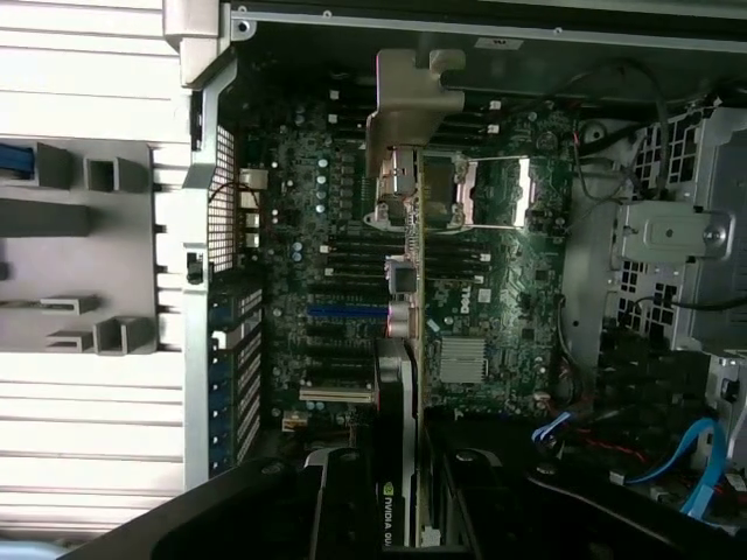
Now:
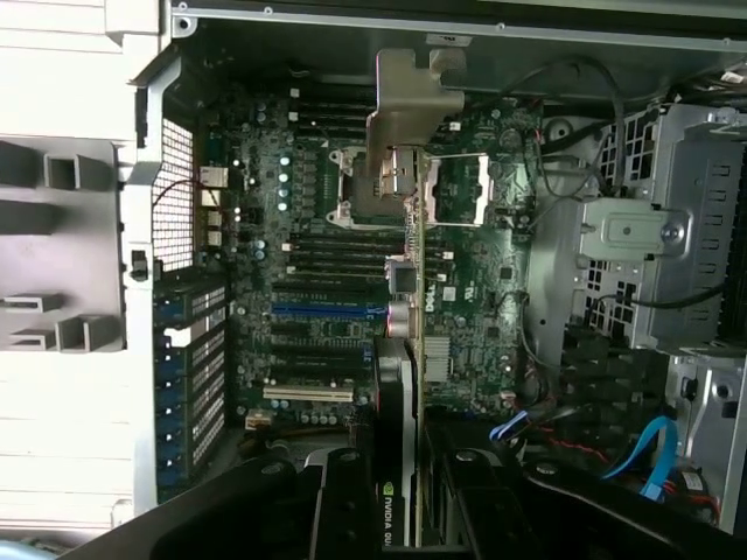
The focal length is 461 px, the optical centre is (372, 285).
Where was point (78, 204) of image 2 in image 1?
[113, 206]
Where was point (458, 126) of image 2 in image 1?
[496, 129]
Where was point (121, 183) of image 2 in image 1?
[158, 185]
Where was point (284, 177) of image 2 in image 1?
[322, 179]
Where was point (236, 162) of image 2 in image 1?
[274, 164]
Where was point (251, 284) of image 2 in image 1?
[287, 285]
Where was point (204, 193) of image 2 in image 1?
[244, 195]
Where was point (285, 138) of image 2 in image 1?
[323, 140]
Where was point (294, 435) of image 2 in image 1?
[331, 437]
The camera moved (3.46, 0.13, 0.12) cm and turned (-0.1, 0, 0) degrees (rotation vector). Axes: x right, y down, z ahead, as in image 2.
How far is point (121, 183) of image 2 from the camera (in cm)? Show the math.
Same point in image 1: (158, 185)
Lens distortion: small
With the camera's turn undone = (158, 185) rotated by (0.1, 0, 0) degrees = (158, 184)
Shift in x = 158 - 121 = 37 px
Pixels from centre = 158 - 372 = -214 px
Depth = (focal length · move right - pixels from centre · move ahead) / shift = (461 · 3.46 - (-214) · 0.12) / 37 = (1595.06 - (-25.68)) / 37 = 1620.74 / 37 = 43.8 cm
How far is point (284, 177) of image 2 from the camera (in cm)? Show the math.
Same point in image 1: (322, 179)
Lens distortion: small
With the camera's turn undone = (322, 179) rotated by (0.1, 0, 0) degrees = (322, 178)
Shift in x = 322 - 284 = 38 px
Pixels from centre = 322 - 372 = -50 px
Depth = (focal length · move right - pixels from centre · move ahead) / shift = (461 · 3.46 - (-50) · 0.12) / 38 = (1595.06 - (-6)) / 38 = 1601.06 / 38 = 42.1 cm
